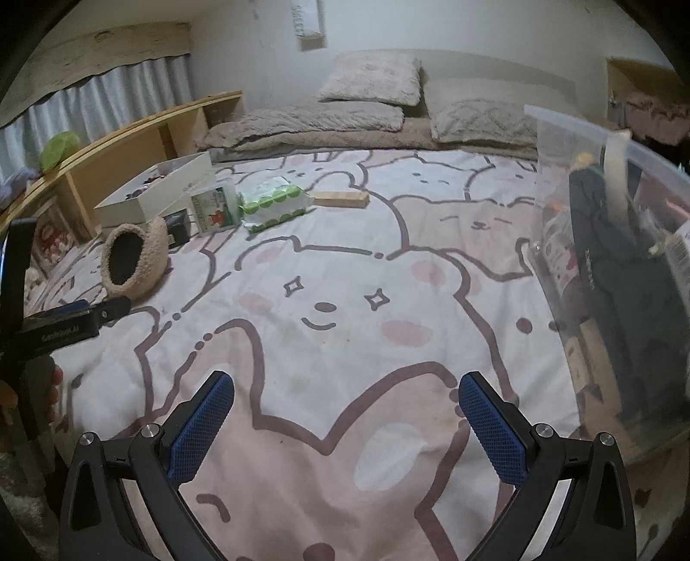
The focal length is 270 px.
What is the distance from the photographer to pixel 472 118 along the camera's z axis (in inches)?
25.15

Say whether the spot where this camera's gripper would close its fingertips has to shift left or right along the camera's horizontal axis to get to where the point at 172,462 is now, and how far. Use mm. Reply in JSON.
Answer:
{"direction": "left", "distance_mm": 53}

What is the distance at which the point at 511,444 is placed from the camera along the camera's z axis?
0.208ft

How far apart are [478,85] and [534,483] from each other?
3.755 feet

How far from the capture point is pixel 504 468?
64 mm

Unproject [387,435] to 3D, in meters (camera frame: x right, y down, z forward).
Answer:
(0.028, 0.099, 0.172)

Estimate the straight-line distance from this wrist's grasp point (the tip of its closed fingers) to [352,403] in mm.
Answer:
79

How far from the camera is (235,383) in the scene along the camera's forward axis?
0.216m

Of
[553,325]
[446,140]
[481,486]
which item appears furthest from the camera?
[446,140]

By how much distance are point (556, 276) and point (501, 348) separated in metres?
0.112

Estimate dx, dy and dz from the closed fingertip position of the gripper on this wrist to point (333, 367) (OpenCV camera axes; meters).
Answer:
(-0.013, 0.023, 0.092)

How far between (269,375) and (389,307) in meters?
0.133

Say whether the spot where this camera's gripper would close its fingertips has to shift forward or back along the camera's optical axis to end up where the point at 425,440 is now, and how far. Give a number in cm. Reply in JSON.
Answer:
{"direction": "forward", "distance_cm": 3.4}

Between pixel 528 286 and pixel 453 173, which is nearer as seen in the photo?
pixel 528 286

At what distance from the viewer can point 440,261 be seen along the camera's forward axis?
313 millimetres

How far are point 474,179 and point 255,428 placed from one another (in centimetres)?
60.2

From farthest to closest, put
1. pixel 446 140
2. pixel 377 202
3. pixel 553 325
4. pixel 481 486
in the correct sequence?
pixel 446 140 > pixel 377 202 > pixel 553 325 > pixel 481 486

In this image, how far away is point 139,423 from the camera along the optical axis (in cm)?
17.1

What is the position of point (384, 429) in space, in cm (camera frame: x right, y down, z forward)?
(2.6, 9.5, 17.5)

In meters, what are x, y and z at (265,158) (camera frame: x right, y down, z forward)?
(-0.296, -0.500, 0.828)

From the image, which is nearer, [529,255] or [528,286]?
[528,286]

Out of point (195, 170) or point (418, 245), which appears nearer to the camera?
point (418, 245)

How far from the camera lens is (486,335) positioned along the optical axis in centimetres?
22.3

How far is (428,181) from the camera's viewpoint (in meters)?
0.514

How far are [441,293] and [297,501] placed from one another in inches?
9.28

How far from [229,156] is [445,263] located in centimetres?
93.9

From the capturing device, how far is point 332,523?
126 millimetres
